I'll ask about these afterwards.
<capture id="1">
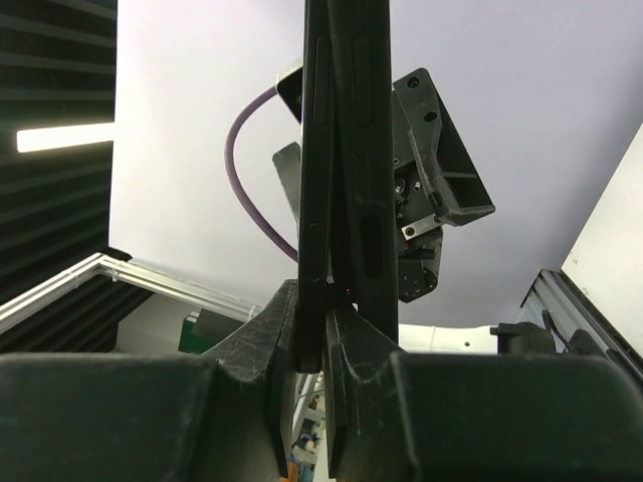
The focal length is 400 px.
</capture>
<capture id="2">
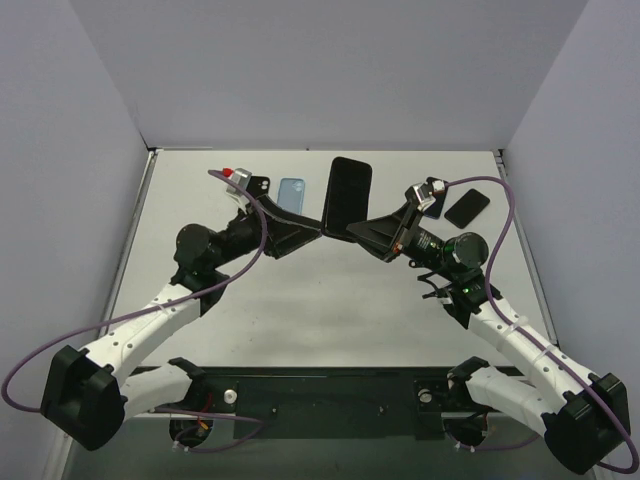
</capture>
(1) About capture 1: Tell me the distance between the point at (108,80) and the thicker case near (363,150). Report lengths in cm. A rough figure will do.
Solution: 290
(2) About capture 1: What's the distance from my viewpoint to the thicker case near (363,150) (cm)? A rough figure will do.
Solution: 10
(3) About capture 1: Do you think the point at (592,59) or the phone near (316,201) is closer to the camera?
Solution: phone near (316,201)
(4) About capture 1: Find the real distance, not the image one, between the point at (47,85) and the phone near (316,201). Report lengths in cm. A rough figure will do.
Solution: 256
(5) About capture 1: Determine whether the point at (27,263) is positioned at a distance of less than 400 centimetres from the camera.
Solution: Yes
